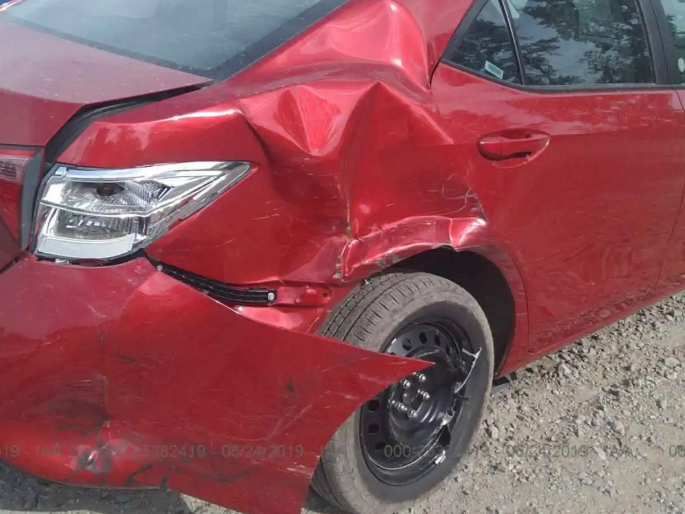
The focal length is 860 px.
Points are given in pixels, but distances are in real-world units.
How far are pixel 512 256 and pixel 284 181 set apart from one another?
0.93m

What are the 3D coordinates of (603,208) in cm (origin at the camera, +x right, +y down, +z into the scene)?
(89, -17, 292)

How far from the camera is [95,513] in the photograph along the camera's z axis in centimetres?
255

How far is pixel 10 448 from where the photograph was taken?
6.63 feet

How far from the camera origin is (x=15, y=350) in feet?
6.31

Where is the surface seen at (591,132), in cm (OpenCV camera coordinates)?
(81, -40, 277)

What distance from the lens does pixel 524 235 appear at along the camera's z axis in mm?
2662

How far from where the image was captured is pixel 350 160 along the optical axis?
6.98ft

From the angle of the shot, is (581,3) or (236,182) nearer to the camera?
(236,182)

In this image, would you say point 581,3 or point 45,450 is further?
point 581,3

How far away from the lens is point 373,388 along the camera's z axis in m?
2.15

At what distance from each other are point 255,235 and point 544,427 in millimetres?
1564

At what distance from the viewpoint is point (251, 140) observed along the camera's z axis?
6.48 ft

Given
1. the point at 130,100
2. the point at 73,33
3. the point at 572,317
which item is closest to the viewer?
the point at 130,100

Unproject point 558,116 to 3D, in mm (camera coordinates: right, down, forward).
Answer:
(677, -442, 2675)

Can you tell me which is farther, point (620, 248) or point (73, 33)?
point (620, 248)

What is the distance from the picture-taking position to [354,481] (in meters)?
2.40

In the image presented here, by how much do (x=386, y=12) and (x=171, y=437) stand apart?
4.09 feet

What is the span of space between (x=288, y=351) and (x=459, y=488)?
3.27 feet

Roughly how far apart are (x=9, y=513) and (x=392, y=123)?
5.13 ft

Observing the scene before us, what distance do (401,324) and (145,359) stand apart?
28.0 inches

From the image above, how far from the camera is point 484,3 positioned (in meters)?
2.57

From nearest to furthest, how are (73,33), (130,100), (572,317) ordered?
1. (130,100)
2. (73,33)
3. (572,317)
